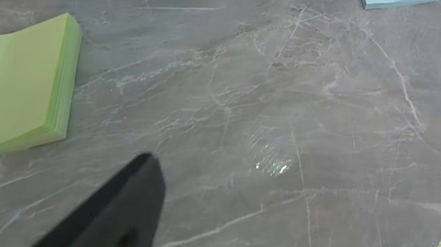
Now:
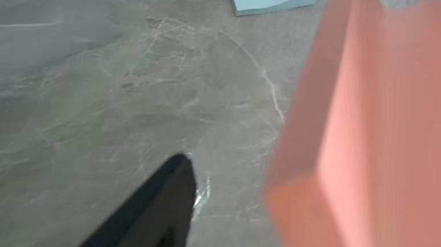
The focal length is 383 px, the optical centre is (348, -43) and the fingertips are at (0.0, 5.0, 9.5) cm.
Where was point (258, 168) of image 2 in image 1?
[393, 153]
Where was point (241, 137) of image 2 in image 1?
[376, 121]
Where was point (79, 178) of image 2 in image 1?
[245, 139]
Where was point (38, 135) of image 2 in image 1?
[213, 100]
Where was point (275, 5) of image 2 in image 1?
[400, 1]
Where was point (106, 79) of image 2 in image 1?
[261, 57]
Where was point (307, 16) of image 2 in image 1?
[431, 13]
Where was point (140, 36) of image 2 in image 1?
[285, 23]
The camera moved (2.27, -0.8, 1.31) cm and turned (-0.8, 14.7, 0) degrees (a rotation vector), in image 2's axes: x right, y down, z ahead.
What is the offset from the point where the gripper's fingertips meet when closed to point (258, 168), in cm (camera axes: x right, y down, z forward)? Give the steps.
In image 1: (393, 153)
Lens distortion: small
Without the rotation = (393, 153) rotated by (0.8, -14.7, 0) degrees = (294, 147)
Shift in x = 294 − 258 = 36 px
Pixels from centre = 294 − 348 = -54 px
Depth = (focal length × move right − pixels from centre × move ahead) ÷ shift = (383 × 2.27 − (-54) × 1.31) ÷ 36 = (869.41 − (-70.74)) ÷ 36 = 940.15 ÷ 36 = 26.1 cm
Right of the camera ≈ -6.1 cm
Down from the camera ≈ 13.6 cm
Offset = (right, down, depth) − fingertips = (-6.1, 13.6, 26.1) − (0.0, 5.0, 9.5) = (-6.1, 8.6, 16.6) cm
If I closed now, would that point be between the fingertips? no
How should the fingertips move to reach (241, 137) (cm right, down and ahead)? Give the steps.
In image 1: (376, 121)
Lens distortion: small
Without the rotation = (376, 121) rotated by (0.8, -14.7, 0) degrees = (277, 117)
Shift in x = 277 − 241 = 36 px
Pixels from centre = 277 − 348 = -71 px
Depth = (focal length × move right − pixels from centre × move ahead) ÷ shift = (383 × 2.27 − (-71) × 1.31) ÷ 36 = (869.41 − (-93.01)) ÷ 36 = 962.42 ÷ 36 = 26.7 cm
Right of the camera ≈ -7.4 cm
Down from the camera ≈ 11.8 cm
Offset = (right, down, depth) − fingertips = (-7.4, 11.8, 26.7) − (0.0, 5.0, 9.5) = (-7.4, 6.8, 17.2) cm
If I closed now, would that point be between the fingertips? no
